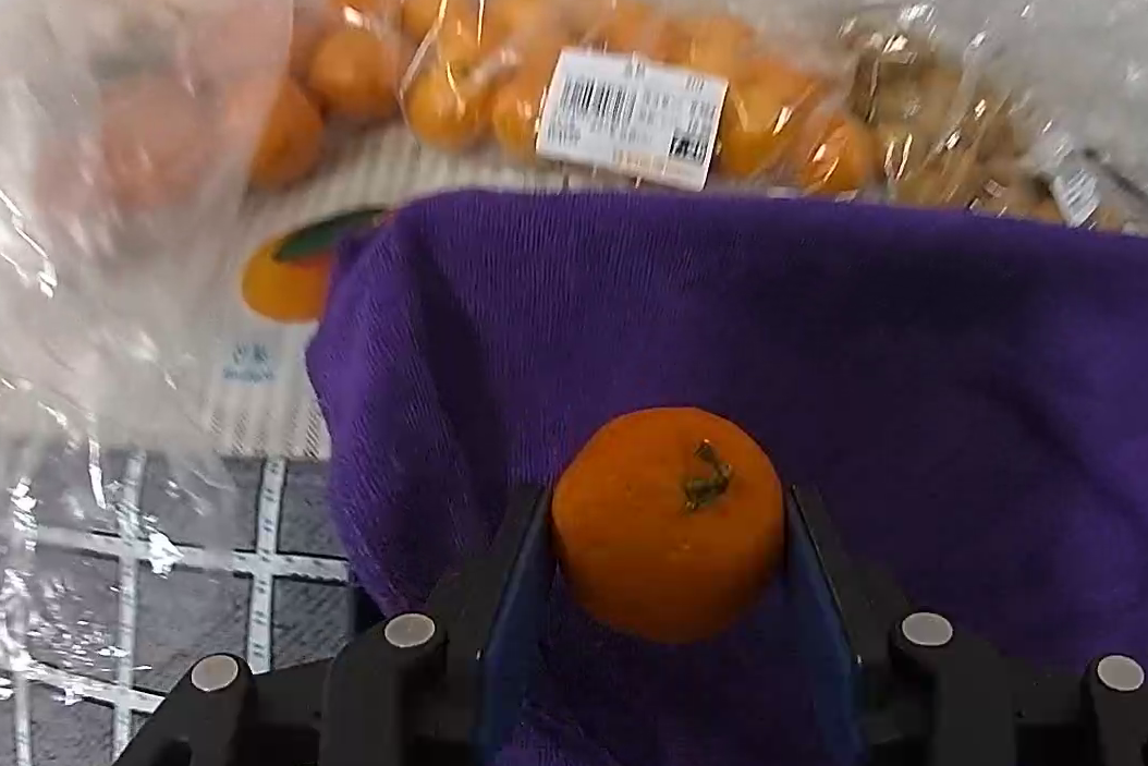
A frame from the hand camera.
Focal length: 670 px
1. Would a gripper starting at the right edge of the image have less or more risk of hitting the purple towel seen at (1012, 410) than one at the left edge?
more
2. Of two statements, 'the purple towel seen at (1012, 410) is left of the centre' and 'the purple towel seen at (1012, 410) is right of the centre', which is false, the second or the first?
the first
